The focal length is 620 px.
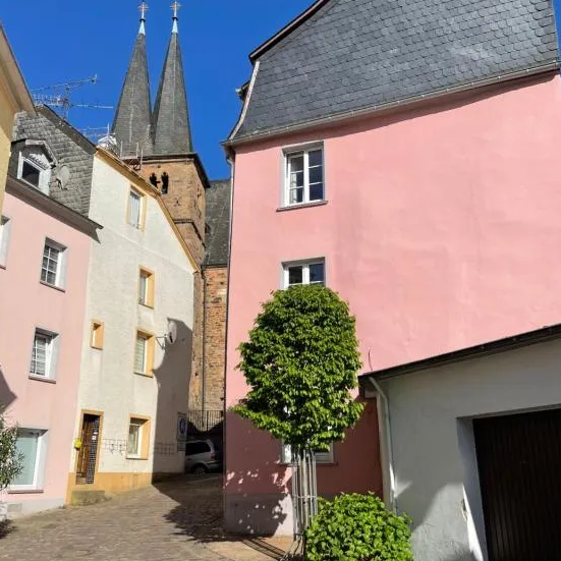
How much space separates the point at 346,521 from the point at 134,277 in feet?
49.4

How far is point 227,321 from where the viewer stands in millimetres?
13278

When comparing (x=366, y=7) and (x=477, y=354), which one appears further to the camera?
(x=366, y=7)

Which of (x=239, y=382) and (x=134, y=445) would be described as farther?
(x=134, y=445)

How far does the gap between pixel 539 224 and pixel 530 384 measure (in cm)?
475

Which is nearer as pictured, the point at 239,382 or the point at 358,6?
the point at 239,382

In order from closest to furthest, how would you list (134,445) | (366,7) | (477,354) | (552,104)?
(477,354)
(552,104)
(366,7)
(134,445)

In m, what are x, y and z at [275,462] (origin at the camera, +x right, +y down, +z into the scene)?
(-0.10, 3.52, 11.95)

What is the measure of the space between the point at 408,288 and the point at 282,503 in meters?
4.78

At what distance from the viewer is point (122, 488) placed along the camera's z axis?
19362mm

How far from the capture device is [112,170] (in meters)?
21.3

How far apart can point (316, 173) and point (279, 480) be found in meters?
6.66

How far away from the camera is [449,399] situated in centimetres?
865

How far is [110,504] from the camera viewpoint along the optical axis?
56.4 feet

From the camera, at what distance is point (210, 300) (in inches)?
1340

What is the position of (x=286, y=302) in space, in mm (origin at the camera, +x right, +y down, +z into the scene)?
(100, 365, 10088)

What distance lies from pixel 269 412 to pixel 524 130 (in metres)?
7.47

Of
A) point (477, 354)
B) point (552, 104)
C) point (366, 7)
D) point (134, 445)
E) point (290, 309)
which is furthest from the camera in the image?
point (134, 445)

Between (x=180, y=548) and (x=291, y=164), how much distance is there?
27.6ft

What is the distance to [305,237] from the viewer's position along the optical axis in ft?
43.5

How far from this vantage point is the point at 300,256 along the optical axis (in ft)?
43.3

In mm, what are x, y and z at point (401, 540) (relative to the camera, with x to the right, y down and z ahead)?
(1577, 3379, 8068)

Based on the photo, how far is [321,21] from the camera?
15.3 m
